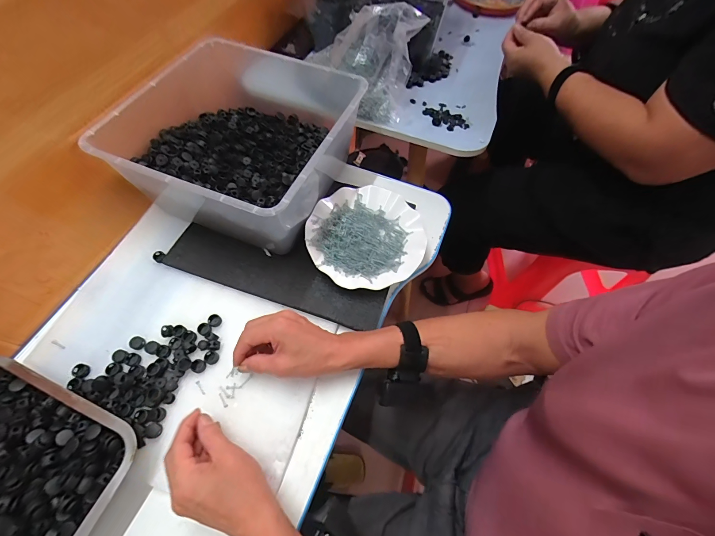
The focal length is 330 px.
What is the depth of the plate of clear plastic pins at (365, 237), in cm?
51.4
